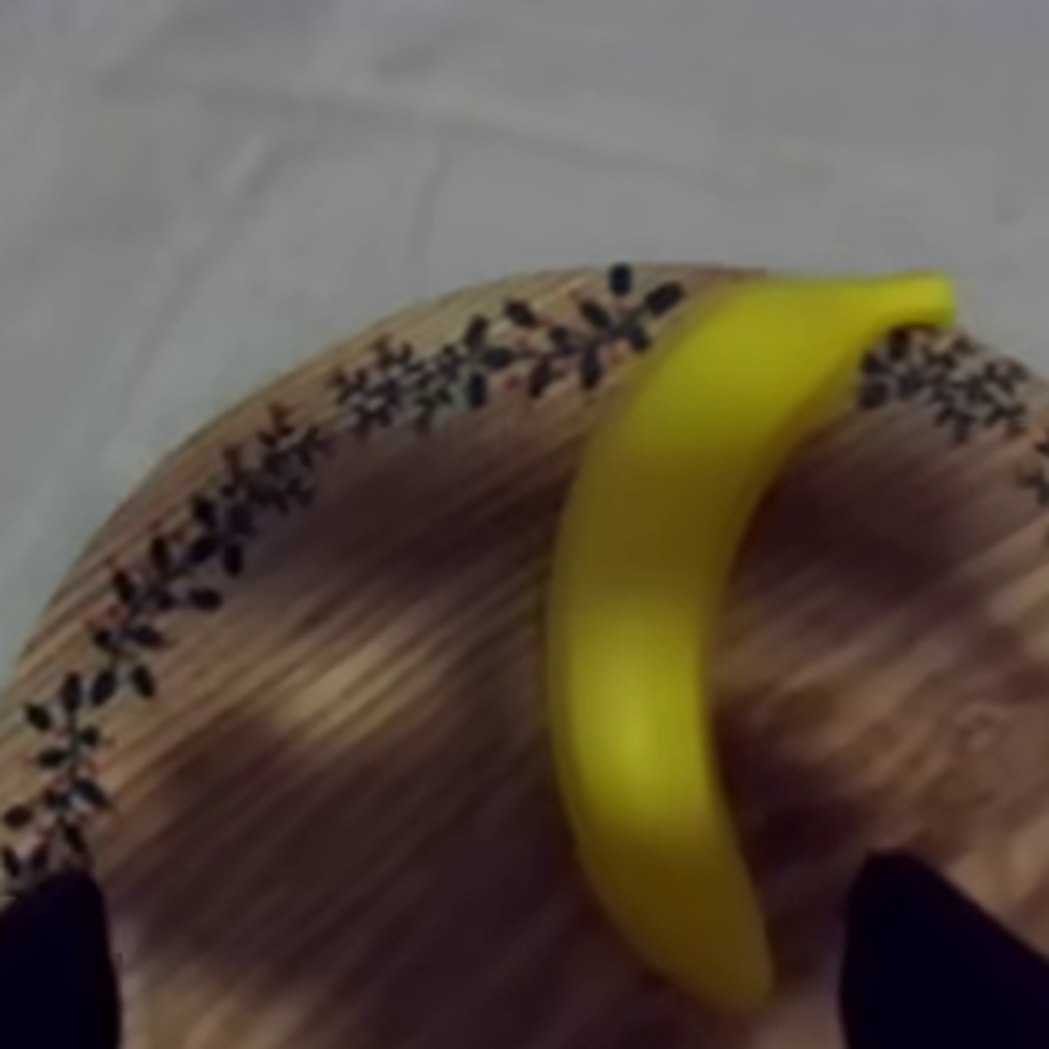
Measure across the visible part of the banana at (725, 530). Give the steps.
True size ≈ 12.8 cm
Edges: (620, 928), (793, 278)
Apparent size = √((793 - 620)² + (928 - 278)²) = 673 px
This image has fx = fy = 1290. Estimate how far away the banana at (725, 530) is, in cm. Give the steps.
Depth = focal length × true size / apparent size = 1290 × 12.8 / 673 = 24.5 cm
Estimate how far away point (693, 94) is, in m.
0.282
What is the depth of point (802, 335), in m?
0.235
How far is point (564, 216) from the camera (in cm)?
28.0
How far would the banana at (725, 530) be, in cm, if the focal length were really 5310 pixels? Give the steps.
Depth = focal length × true size / apparent size = 5310 × 12.8 / 673 = 101.0 cm
